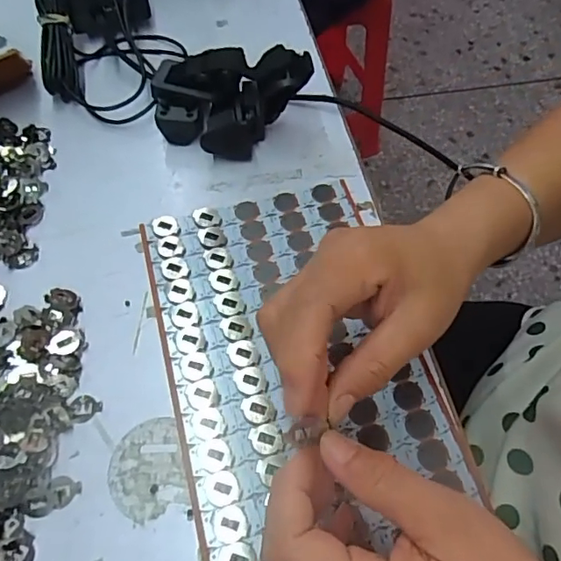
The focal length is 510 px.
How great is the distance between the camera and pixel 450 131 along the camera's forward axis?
1420 millimetres

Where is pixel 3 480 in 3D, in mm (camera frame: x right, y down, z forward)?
(-148, 107, 287)

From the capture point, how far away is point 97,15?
450 millimetres

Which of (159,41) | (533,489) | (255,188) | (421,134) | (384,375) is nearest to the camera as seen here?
(384,375)

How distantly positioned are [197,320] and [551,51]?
1764mm

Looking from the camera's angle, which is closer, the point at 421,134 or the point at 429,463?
the point at 429,463

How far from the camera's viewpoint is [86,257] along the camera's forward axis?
36.8 centimetres

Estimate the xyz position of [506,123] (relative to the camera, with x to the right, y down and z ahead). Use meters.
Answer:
(0.661, -0.460, 1.455)

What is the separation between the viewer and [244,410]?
0.311m

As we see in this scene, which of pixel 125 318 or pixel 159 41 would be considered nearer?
pixel 125 318

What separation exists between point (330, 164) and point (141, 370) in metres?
0.213

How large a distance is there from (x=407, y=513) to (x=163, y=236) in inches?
9.59

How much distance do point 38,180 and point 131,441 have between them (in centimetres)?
21.3

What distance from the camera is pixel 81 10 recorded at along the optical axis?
44.4 cm

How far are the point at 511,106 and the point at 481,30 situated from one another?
0.383 metres

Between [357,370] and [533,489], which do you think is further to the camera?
[533,489]

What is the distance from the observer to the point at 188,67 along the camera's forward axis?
15.01 inches

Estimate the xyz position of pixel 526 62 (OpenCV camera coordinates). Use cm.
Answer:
(79.3, -70.2, 159.4)

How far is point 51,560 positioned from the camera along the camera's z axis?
279 mm

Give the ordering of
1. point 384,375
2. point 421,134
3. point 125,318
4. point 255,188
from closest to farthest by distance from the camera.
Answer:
1. point 384,375
2. point 125,318
3. point 255,188
4. point 421,134

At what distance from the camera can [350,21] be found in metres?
1.098

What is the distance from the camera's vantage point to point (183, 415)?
12.24 inches

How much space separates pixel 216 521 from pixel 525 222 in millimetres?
239
